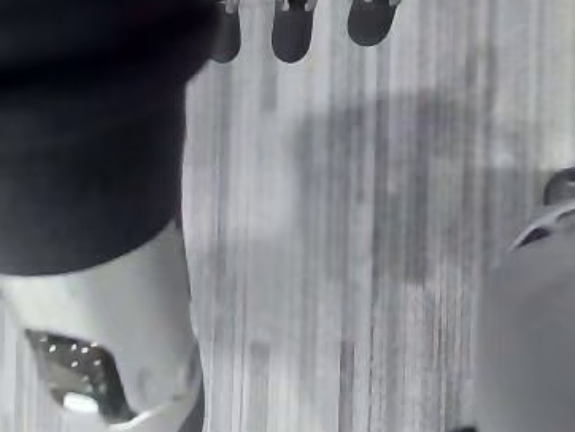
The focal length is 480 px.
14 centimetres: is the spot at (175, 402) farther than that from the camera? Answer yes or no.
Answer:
no
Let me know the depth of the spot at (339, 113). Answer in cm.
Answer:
About 62.3 centimetres from the camera.
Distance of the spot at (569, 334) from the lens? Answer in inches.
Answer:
It's 5.8 inches away.
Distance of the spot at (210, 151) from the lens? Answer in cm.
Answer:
Close to 68.5 centimetres.
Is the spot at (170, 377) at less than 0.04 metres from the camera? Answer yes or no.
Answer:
no
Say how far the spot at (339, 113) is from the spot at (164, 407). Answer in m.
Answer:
Just about 0.585 metres.
